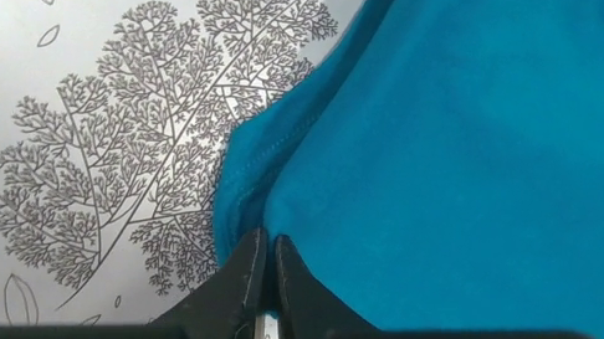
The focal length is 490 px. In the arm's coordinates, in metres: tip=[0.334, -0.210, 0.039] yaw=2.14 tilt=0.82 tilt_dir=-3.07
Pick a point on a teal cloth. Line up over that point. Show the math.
Teal cloth: pixel (471, 173)
Spot straight below the gripper: (244, 229)
Gap right in the picture ≈ 0.096 m
Gap up in the picture ≈ 0.015 m
Picture right, in the arm's axes = (cos(yaw), sin(yaw)) = (cos(2.14), sin(2.14)) = (-0.539, 0.842)
Picture up, in the arm's axes = (-sin(yaw), cos(yaw)) = (-0.842, -0.539)
Move = gap right · picture right + gap up · picture up = 0.096 · (-0.539, 0.842) + 0.015 · (-0.842, -0.539) = (-0.064, 0.073) m
New position = tip + move = (0.334, -0.210) + (-0.064, 0.073) = (0.270, -0.137) m
Length of the move = √((-0.064)² + 0.073²) = 0.097 m
Lined up before the move (within 0.02 m)? 0.097 ≥ 0.02, so no
